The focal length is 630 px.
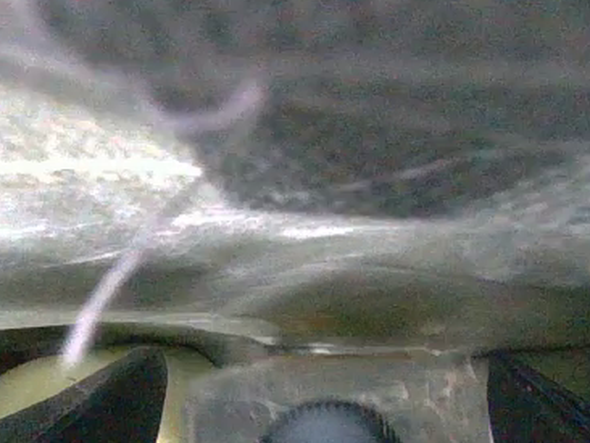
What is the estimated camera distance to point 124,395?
0.125 m

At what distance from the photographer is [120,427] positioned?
0.121 meters

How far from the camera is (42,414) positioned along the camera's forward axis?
0.103 metres

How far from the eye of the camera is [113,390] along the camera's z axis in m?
0.120

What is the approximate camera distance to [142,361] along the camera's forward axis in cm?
13.7

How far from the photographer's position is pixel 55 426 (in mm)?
97

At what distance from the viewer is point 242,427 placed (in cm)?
14.6

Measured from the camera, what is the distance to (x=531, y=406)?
0.380ft

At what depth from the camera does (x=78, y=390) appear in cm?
11.6
